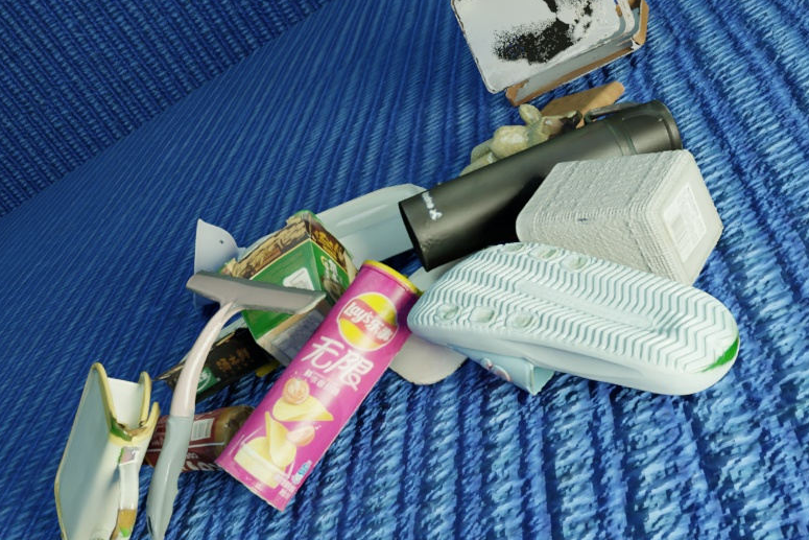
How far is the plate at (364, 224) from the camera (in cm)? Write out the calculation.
Edge pixels: (325, 227), (424, 188)
Real span ≈ 11.9 cm
Span in the image = √((424 - 325)² + (227 - 188)²) = 106 px
Focal length ≈ 960 px
Distance from the camera = focal length · real span / span in the image = 960 · 11.9 / 106 = 107.8 cm
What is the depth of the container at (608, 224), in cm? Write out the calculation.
Edge pixels: (542, 182), (723, 229)
Real span ≈ 14.1 cm
Span in the image = √((723 - 542)² + (229 - 182)²) = 187 px
Distance from the camera = focal length · real span / span in the image = 960 · 14.1 / 187 = 72.4 cm
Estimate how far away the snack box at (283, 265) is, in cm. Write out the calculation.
Edge pixels: (246, 324), (348, 252)
Real span ≈ 12.0 cm
Span in the image = √((348 - 246)² + (324 - 252)²) = 125 px
Distance from the camera = focal length · real span / span in the image = 960 · 12.0 / 125 = 92.2 cm
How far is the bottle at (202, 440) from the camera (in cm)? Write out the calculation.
Edge pixels: (144, 462), (253, 408)
Real span ≈ 11.5 cm
Span in the image = √((253 - 144)² + (462 - 408)²) = 122 px
Distance from the camera = focal length · real span / span in the image = 960 · 11.5 / 122 = 90.5 cm
